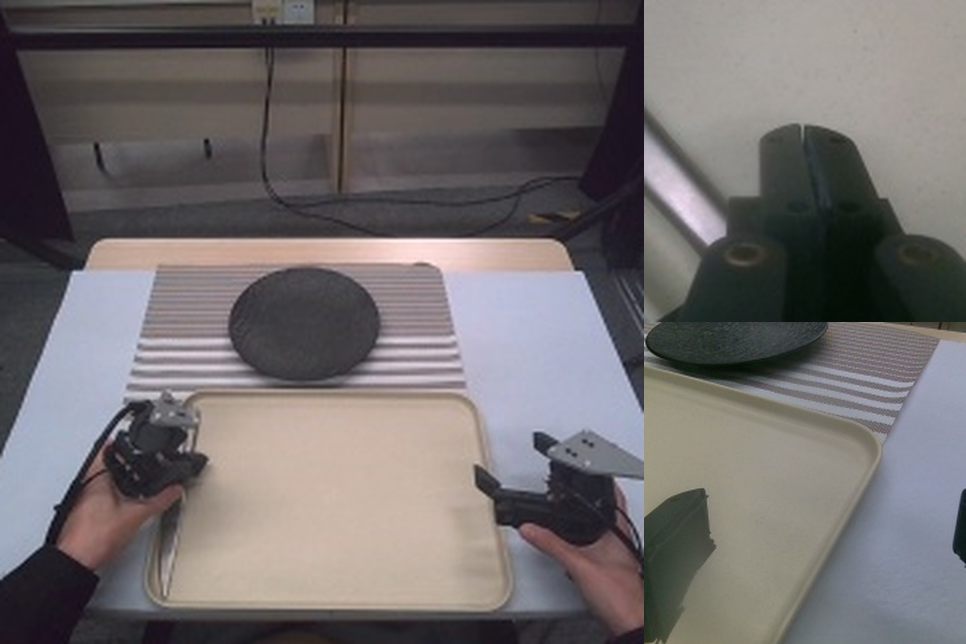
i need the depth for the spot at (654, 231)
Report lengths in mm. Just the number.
112
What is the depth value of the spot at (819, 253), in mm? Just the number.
77
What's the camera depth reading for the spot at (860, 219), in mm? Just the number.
78
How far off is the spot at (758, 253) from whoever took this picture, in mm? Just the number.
71
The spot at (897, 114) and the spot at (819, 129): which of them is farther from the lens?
spot at (897, 114)
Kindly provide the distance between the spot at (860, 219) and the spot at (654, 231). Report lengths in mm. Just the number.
54
